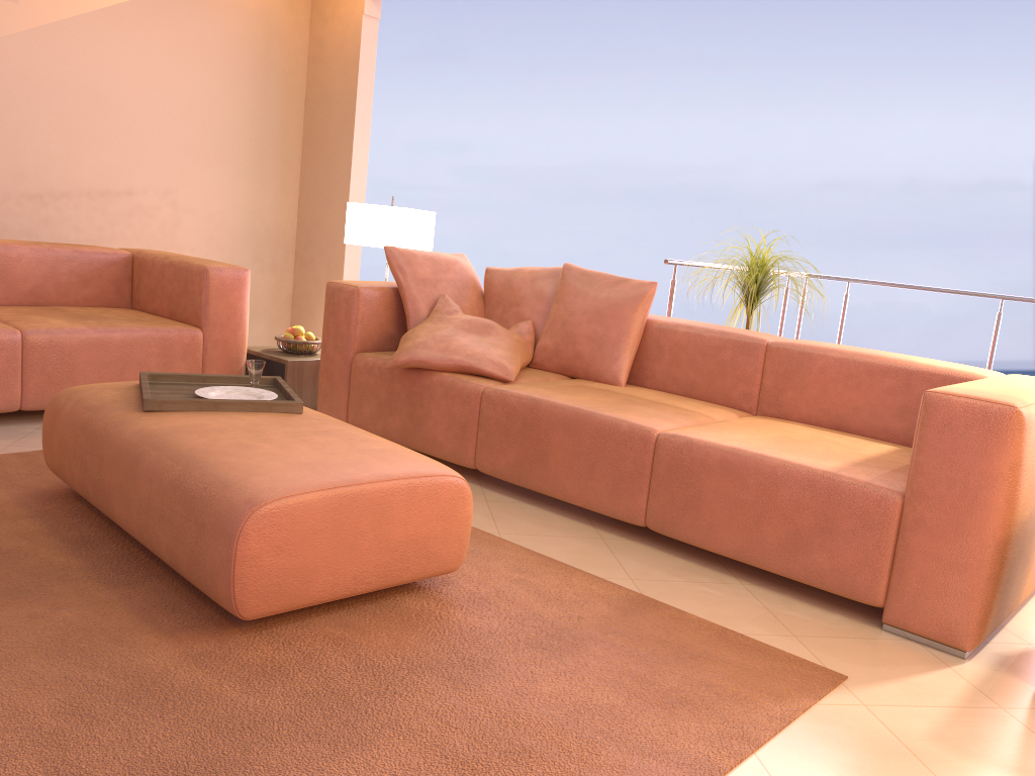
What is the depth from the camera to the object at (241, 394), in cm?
271.3
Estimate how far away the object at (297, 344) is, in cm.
433.7
